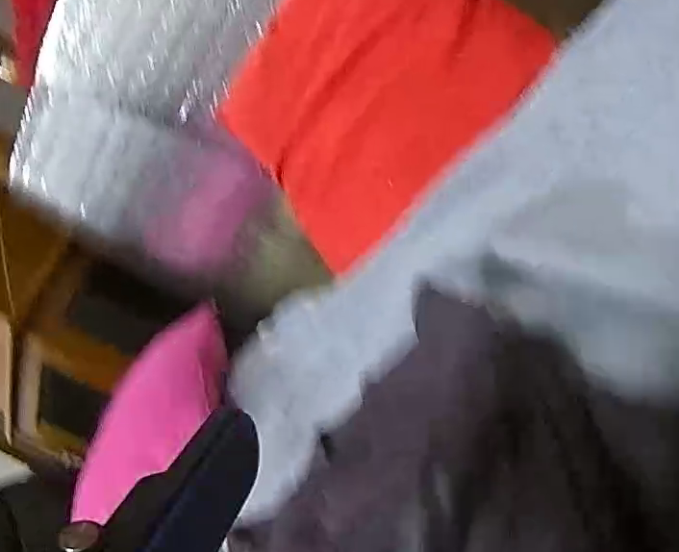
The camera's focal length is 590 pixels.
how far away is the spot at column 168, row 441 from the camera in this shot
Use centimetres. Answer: 62.7 cm
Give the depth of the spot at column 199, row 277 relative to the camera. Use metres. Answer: 1.119 m
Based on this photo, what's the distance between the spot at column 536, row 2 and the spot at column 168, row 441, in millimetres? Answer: 700 mm
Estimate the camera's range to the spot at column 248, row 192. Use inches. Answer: 38.5 in
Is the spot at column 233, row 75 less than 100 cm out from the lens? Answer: Yes
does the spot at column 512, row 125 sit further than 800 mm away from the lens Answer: No
